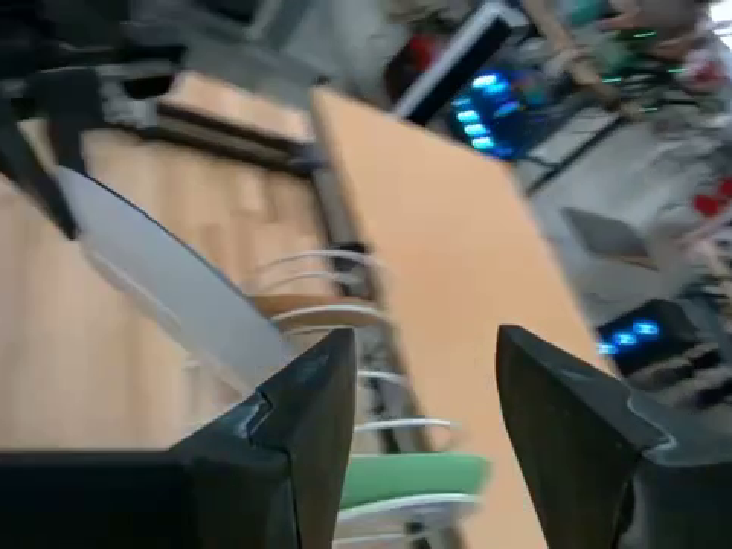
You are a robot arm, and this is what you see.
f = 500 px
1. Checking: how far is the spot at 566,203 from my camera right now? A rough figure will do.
about 4.1 m
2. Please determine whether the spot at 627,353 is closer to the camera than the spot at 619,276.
yep
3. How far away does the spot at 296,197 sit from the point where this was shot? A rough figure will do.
about 0.9 m
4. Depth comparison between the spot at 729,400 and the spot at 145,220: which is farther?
the spot at 729,400
